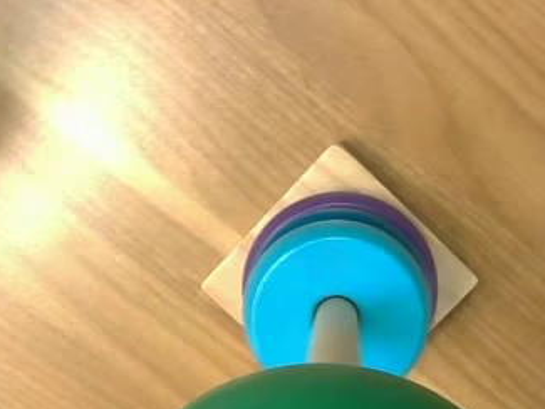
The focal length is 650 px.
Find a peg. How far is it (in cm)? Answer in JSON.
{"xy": [334, 334], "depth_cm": 17.9}
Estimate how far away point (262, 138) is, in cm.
28.0
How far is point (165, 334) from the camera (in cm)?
30.0
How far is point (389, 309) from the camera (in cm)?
21.6
